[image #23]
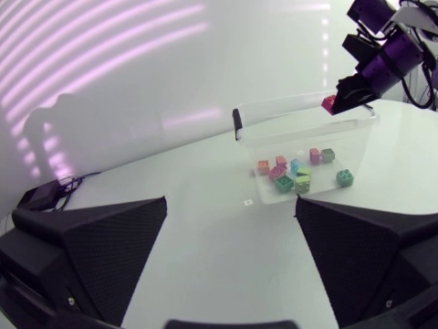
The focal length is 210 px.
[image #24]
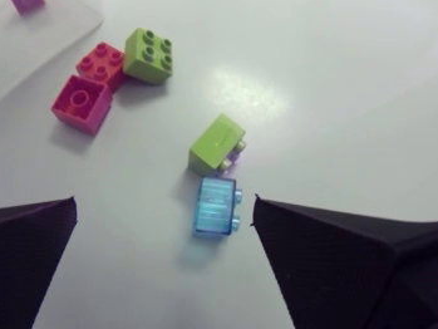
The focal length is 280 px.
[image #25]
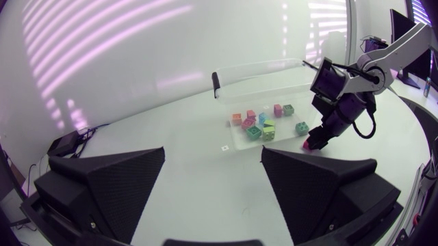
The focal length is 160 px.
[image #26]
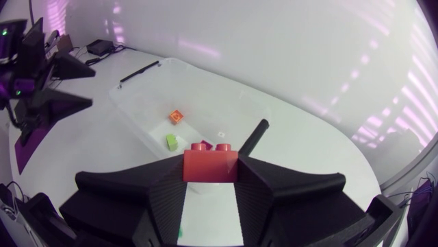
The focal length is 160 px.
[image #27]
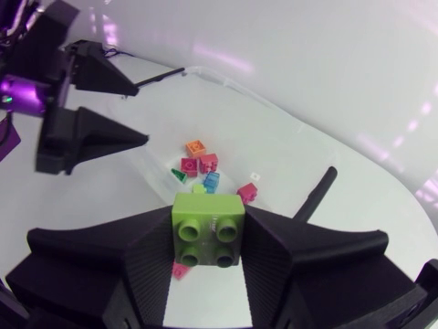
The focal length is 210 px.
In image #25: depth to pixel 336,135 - 252 millimetres.
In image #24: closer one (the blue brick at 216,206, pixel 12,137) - The blue brick at 216,206.
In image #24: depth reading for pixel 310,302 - 73 millimetres.
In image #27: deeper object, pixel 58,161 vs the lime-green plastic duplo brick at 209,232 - Pixel 58,161.
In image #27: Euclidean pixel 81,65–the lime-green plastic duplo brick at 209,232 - 207 millimetres.
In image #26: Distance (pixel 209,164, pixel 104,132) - 460 millimetres.
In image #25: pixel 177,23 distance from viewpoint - 555 millimetres.
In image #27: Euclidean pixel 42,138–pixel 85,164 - 336 millimetres.
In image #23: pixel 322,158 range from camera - 365 millimetres.
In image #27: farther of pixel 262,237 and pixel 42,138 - Pixel 42,138.
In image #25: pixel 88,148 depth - 515 millimetres.
